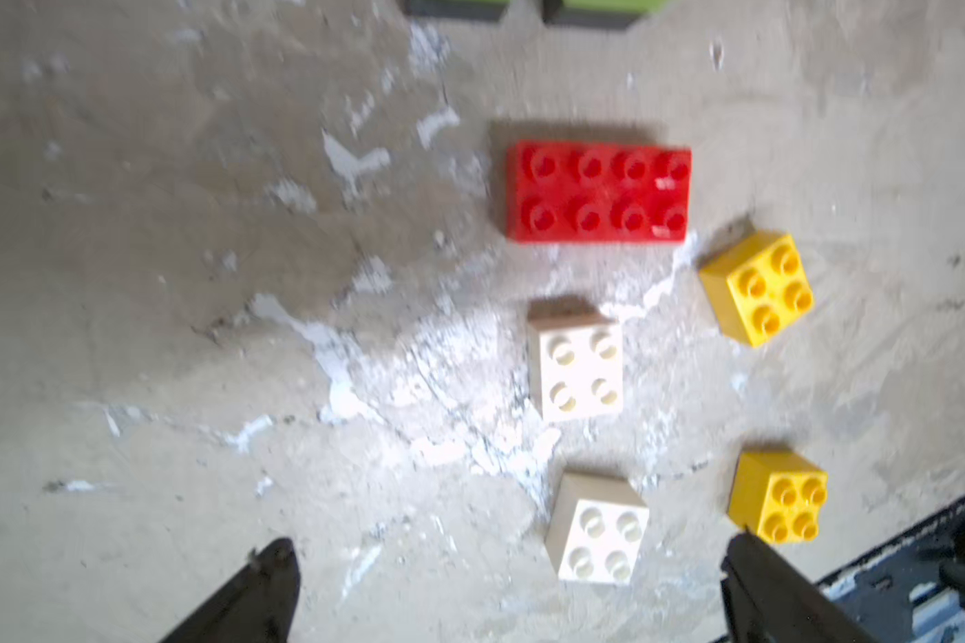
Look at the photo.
lateral delta fingertips to the square white studded brick seen at (602, 514)
Reply in plain English.
Around 3.2 cm right.
find the forward offset of the square white studded brick seen at (602, 514) from the fingertips along the approach axis
Reply in plain English.
About 6.4 cm along the axis.
